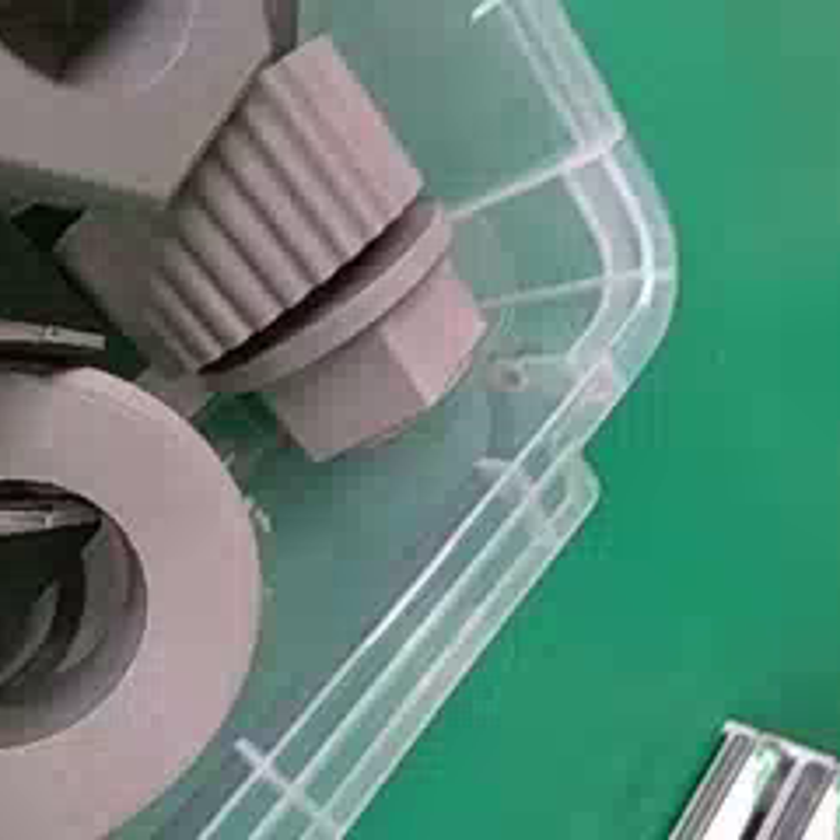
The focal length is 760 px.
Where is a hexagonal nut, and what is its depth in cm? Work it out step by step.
Location: (362, 393)
Opposite edges: (296, 436), (474, 306)
Apparent span = √((474 − 296)² + (436 − 306)²) = 220 px
Actual span ≈ 7.2 cm
Distance = focal length × actual span / apparent span = 760 × 7.2 / 220 = 24.9 cm
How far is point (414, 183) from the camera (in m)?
0.226
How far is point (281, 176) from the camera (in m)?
0.195
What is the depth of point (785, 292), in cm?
48.9
